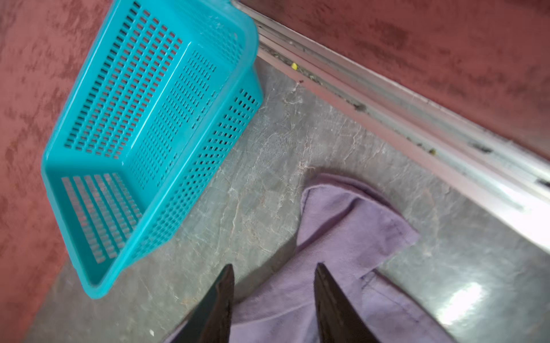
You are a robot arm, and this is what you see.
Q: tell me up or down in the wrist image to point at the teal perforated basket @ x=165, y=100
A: up
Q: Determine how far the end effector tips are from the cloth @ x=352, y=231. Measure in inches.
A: 6.2
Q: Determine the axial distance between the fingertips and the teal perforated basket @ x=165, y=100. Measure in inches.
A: 12.5
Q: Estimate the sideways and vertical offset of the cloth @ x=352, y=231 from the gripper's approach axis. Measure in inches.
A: 3.6 to the right; 2.8 down
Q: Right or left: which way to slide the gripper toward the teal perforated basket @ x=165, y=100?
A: left
